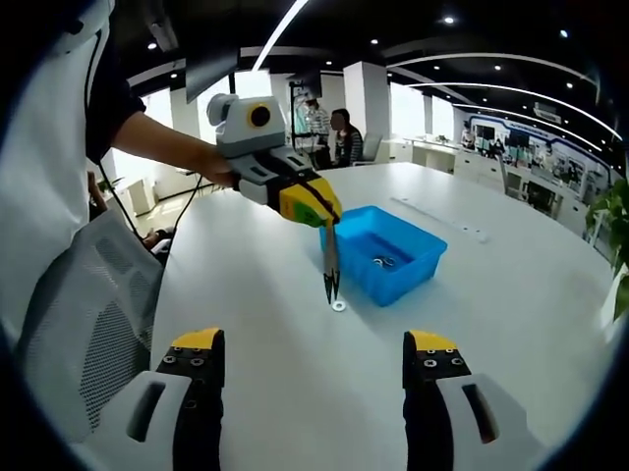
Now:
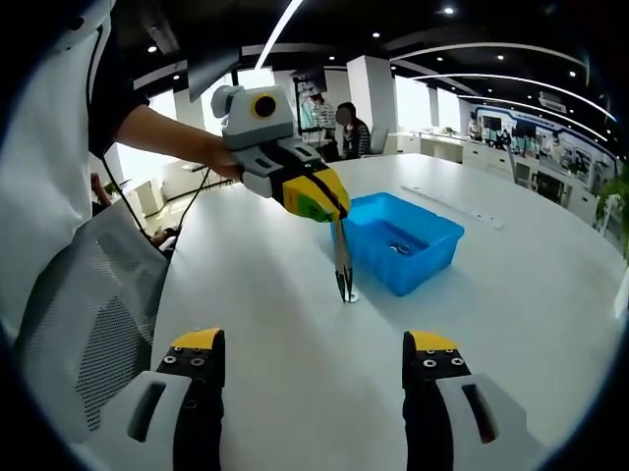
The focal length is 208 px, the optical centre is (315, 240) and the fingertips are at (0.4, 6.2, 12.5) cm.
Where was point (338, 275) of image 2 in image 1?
[327, 279]
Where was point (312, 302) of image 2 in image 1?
[299, 310]
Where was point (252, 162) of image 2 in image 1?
[247, 170]
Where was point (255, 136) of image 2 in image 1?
[249, 145]
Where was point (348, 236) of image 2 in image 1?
[338, 244]
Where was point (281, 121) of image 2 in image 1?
[275, 130]
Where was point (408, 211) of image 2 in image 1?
[395, 225]
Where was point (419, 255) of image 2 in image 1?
[403, 268]
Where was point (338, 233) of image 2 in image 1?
[330, 239]
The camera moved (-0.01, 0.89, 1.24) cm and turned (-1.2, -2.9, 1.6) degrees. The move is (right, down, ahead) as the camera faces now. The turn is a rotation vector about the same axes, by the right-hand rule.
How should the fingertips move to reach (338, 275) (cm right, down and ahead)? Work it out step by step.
Same point in image 1: (327, 279)
Lens distortion: small
Without the rotation = (327, 279) rotated by (1.2, 2.9, -1.6) degrees = (339, 274)
Parallax in x = 339 - 338 = 1 px, too small to triangulate
Depth ~ 19.3 cm
Right of the camera = (x - centre x) * depth / focal length = (338 - 315) * 19.3 / 208 = 2.1 cm
Down from the camera = (y - centre y) * depth / focal length = (275 - 240) * 19.3 / 208 = 3.2 cm
From the fingertips = (right, down, depth) - fingertips = (2.1, 3.2, 19.3) - (0.4, 6.2, 12.5) = (1.7, -3.0, 6.8) cm
Between the fingers? no
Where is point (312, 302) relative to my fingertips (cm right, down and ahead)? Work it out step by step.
Same point in image 1: (299, 310)
Lens distortion: small
Without the rotation = (299, 310) rotated by (1.2, 2.9, -1.6) degrees = (312, 305)
Parallax in y = 305 - 302 = 3 px, too small to triangulate
Depth ~ 21.7 cm
Right of the camera ~ -0.4 cm
Down from the camera ~ 6.7 cm
From the fingertips = (right, down, depth) - fingertips = (-0.4, 6.7, 21.7) - (0.4, 6.2, 12.5) = (-0.8, 0.5, 9.2) cm
Between the fingers? no
